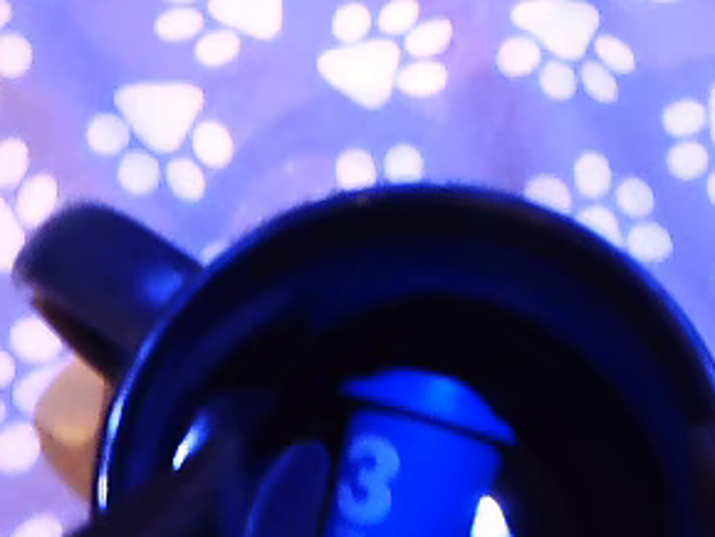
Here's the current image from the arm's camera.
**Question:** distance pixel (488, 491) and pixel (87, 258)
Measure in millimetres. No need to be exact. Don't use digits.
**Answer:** Ninety-four millimetres

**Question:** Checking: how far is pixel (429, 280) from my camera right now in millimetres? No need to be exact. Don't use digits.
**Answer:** One hundred seventy-four millimetres

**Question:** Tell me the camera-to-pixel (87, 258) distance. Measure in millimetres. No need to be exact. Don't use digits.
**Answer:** One hundred sixty-four millimetres

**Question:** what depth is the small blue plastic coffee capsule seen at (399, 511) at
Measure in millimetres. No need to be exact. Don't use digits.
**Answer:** One hundred ninety-eight millimetres

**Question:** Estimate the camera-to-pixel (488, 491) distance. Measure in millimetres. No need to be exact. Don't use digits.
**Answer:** Two hundred sixteen millimetres

